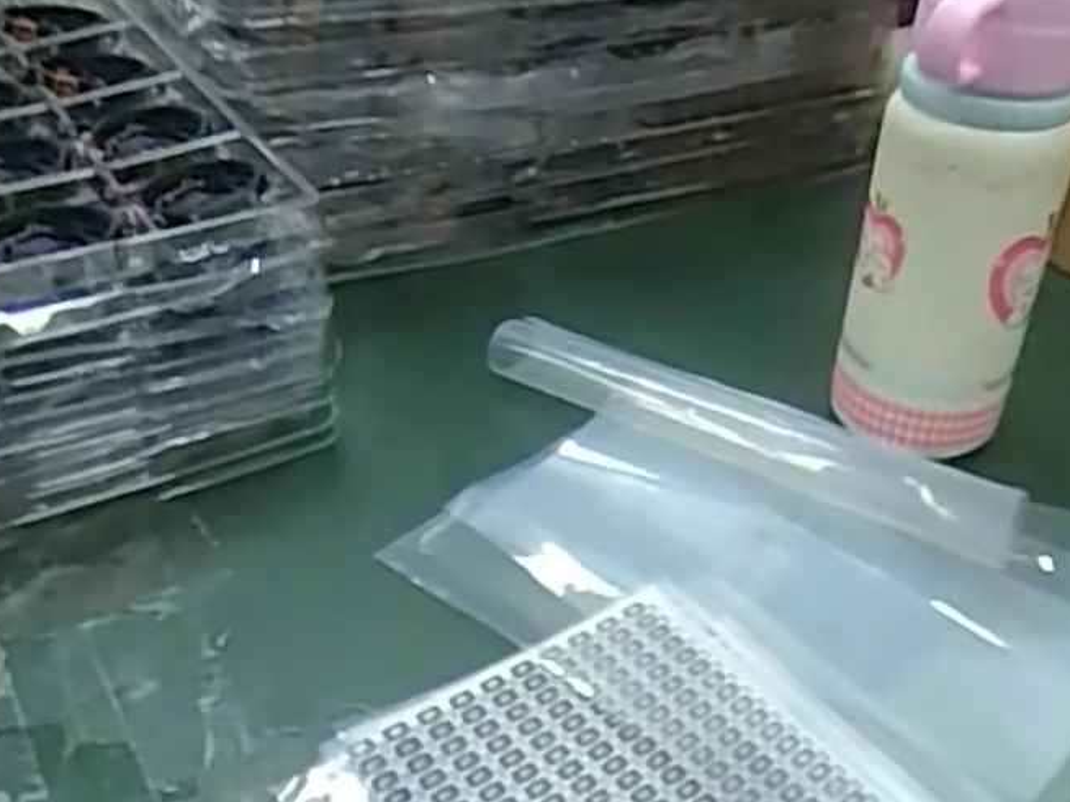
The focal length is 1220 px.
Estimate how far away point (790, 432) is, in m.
0.495
